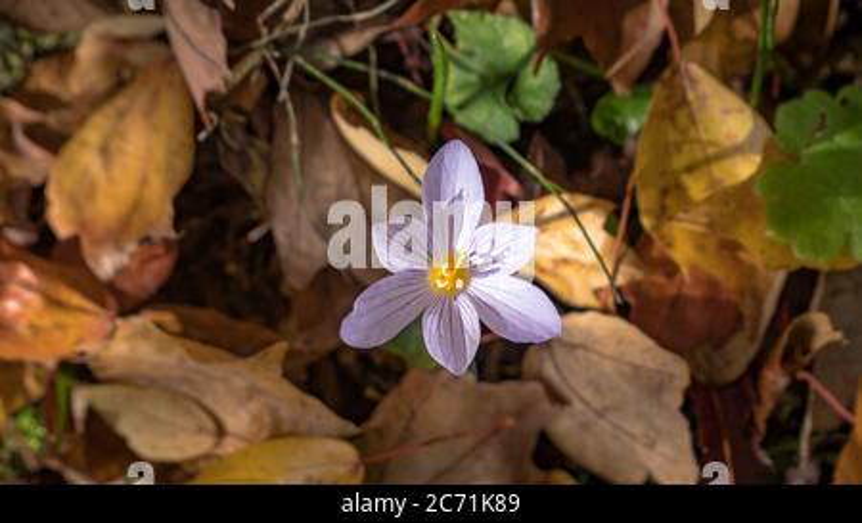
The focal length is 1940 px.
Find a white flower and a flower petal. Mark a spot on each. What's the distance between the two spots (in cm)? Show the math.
White flower: pixel (453, 272), depth ≈ 43.4 cm
Flower petal: pixel (453, 198), depth ≈ 42.6 cm
Offset across the image ≈ 1.6 cm
Depth offset = 43.4 − 42.6 = 0.8 cm
Total distance = √(offset across the image² + depth offset²) = √(1.6² + 0.8²) = 1.8 cm
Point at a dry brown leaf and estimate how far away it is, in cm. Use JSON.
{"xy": [217, 384], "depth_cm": 49.3}
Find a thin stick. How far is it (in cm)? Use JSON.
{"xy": [569, 211], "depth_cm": 48.4}
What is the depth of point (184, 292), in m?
0.51
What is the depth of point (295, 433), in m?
0.49
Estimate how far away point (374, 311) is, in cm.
42.7
